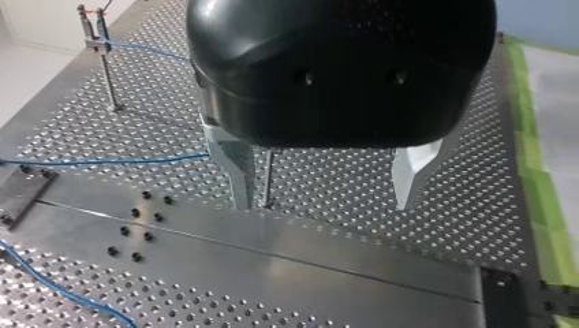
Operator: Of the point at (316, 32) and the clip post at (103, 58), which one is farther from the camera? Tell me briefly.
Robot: The clip post at (103, 58) is further.
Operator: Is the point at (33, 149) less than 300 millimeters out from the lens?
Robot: No
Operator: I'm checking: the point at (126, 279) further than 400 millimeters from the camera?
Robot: Yes
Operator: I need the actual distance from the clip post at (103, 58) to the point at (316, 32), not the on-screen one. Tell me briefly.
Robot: Roughly 610 millimeters.
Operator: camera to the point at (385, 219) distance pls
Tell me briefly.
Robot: Looks like 576 millimeters.
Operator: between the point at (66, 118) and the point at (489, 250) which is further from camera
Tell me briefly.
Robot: It's the point at (66, 118).
